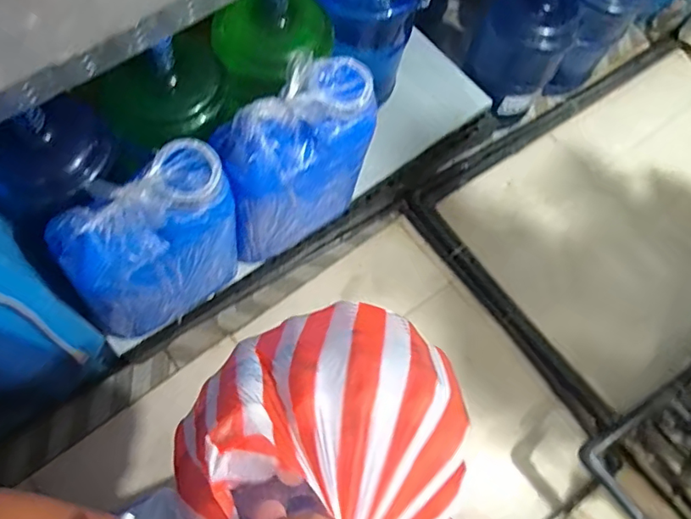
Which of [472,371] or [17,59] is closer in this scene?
[17,59]

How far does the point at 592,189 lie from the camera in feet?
5.87

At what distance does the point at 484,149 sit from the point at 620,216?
1.506 feet

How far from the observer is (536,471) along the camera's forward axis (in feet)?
4.63

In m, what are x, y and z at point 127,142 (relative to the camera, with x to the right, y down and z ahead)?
(-0.428, -0.226, 1.006)

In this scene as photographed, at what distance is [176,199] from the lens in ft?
2.87

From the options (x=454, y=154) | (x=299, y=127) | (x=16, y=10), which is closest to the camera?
(x=16, y=10)

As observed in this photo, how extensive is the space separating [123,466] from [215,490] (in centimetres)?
110.6

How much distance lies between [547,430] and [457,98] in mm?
933

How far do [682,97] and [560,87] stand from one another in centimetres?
41.0

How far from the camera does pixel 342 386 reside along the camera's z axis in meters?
0.50

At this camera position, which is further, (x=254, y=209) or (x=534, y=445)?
(x=534, y=445)

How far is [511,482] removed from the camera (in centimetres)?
140.8

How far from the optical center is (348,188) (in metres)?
1.26

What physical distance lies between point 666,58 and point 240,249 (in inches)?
69.18

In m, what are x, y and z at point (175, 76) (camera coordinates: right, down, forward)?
(-0.337, -0.355, 1.027)

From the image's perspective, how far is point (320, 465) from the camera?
1.444ft

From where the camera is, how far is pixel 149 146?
1.04 m

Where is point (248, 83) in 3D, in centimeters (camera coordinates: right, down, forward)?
(-21.6, -38.1, 116.5)

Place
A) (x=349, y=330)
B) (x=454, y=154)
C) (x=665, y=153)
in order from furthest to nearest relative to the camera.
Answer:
(x=665, y=153) > (x=454, y=154) > (x=349, y=330)

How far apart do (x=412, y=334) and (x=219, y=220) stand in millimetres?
497

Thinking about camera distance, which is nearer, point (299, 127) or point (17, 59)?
point (17, 59)

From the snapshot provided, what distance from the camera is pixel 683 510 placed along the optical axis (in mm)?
1336
